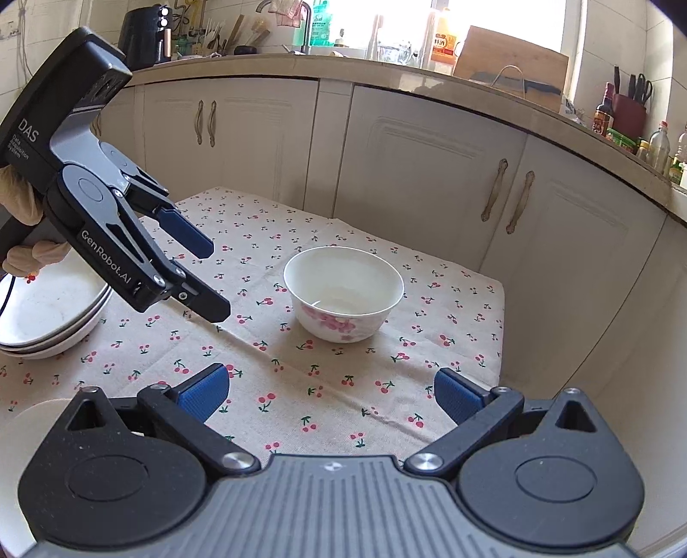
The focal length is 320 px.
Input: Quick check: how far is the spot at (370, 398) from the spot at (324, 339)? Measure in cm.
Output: Just about 7.7 cm.
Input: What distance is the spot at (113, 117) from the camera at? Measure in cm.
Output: Close to 99.4 cm.
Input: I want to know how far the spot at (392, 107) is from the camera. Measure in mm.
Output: Depth: 586 mm.
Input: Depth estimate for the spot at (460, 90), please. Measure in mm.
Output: That's 466 mm.
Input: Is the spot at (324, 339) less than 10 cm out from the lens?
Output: No
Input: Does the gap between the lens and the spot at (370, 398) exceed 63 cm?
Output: No
